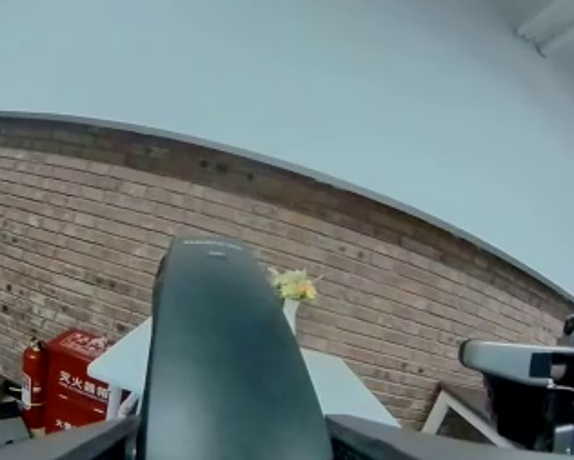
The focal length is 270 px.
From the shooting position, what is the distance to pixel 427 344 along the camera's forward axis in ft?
3.967

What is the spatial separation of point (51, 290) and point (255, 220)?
95.6cm

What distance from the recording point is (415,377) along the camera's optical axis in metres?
1.187

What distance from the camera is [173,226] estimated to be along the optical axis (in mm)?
1036

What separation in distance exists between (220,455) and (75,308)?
126.0cm

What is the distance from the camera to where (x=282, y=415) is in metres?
0.079

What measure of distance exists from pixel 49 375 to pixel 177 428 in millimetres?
1189

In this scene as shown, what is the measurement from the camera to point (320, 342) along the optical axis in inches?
43.58

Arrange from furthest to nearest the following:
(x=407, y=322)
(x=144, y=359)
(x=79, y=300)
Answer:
(x=407, y=322) > (x=79, y=300) > (x=144, y=359)

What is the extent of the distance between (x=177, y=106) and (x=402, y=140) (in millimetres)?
858

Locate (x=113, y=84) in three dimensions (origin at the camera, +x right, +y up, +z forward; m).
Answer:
(-0.631, 0.599, 0.900)

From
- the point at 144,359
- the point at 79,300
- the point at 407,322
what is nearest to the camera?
the point at 144,359

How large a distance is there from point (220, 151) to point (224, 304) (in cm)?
107.1

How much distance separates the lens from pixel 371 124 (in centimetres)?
107.2

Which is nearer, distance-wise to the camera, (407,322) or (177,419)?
(177,419)

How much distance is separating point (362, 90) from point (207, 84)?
1.917 feet

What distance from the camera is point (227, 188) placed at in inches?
42.91

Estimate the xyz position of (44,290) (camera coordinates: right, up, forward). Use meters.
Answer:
(-1.063, -0.225, 0.896)

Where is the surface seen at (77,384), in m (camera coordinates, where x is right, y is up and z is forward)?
(-0.777, -0.564, 0.724)

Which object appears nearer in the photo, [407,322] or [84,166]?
[84,166]

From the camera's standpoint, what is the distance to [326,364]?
98.0cm

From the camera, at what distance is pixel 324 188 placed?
1.162m

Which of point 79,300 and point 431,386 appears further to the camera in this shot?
point 431,386
